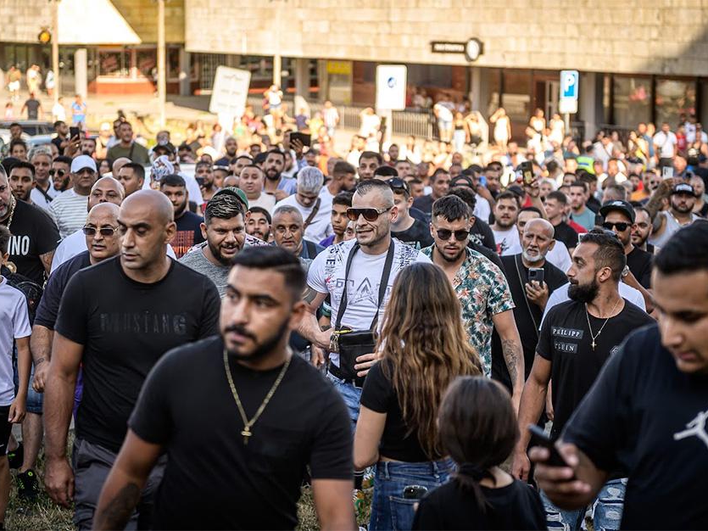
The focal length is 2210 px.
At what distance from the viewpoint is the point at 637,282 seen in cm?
1599

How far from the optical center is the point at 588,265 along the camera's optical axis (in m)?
12.1

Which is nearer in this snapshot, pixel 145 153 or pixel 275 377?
pixel 275 377

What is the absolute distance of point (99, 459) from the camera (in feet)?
31.9

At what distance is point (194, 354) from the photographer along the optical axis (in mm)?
7330

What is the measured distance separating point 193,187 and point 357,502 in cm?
1215

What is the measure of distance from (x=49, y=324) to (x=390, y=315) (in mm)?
2536

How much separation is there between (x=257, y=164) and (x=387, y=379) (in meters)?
18.0

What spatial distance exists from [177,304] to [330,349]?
135 inches

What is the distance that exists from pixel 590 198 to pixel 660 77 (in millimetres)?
34875

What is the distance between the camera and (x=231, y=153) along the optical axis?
39.4m

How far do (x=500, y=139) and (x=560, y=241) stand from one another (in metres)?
42.2

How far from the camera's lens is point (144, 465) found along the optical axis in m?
7.54

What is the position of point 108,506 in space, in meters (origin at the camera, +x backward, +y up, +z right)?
(-7.62, -0.83, -0.84)

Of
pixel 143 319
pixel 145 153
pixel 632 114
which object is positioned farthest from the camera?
pixel 632 114

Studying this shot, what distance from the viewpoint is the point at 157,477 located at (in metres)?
9.45

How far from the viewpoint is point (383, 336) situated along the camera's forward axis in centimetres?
991

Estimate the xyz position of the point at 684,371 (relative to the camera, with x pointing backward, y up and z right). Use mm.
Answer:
(-6333, -303, 948)

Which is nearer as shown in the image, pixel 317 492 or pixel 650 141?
pixel 317 492

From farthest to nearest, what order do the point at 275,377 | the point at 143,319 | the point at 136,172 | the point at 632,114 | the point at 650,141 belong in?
the point at 632,114 > the point at 650,141 > the point at 136,172 > the point at 143,319 > the point at 275,377

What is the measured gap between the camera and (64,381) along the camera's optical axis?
9.77 metres

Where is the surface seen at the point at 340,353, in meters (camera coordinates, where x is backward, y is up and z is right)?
(-12.46, -0.49, -0.08)
